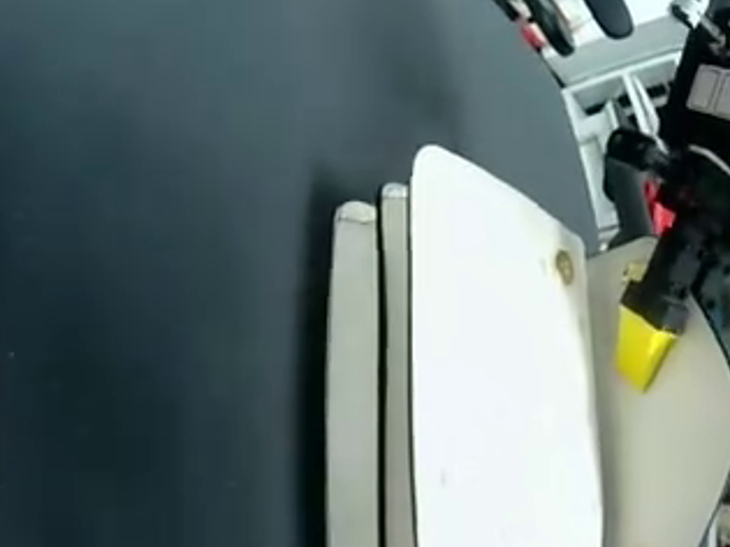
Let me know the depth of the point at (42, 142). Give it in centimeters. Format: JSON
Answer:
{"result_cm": 13.2}
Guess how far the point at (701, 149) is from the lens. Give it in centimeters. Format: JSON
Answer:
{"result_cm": 15.8}
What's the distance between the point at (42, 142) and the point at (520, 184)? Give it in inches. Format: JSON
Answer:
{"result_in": 14.2}
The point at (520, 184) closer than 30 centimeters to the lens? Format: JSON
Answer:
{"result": false}
